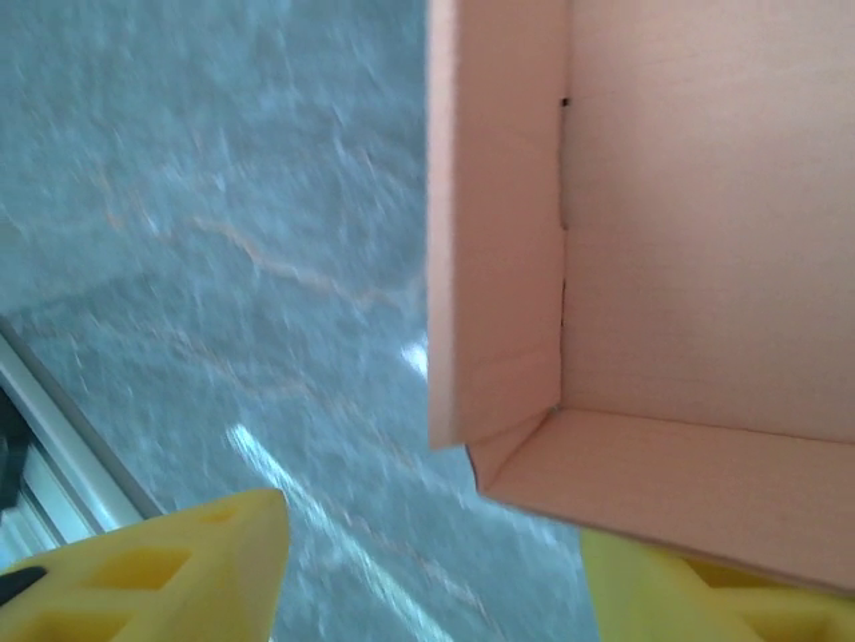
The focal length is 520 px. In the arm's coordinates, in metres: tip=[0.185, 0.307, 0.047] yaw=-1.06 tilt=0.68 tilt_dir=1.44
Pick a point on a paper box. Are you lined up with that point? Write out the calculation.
Paper box: at (668, 268)
Spot straight below the gripper: (510, 461)
Offset right in the image ≈ 0.033 m
Offset up in the image ≈ 0.044 m
Image right, in the arm's axes = (cos(yaw), sin(yaw)) = (cos(-1.06), sin(-1.06)) = (0.489, -0.872)
Image up, in the arm's axes = (-sin(yaw), cos(yaw)) = (0.872, 0.489)
Move = offset right × image right + offset up × image up = 0.033 × (0.489, -0.872) + 0.044 × (0.872, 0.489) = (0.055, -0.007) m
Target = tip + move = (0.185, 0.307) + (0.055, -0.007) = (0.240, 0.300) m
Distance to move = √(0.055² + (-0.007)²) = 0.055 m
Lined up (within 0.02 m)? 0.055 ≥ 0.02, so no
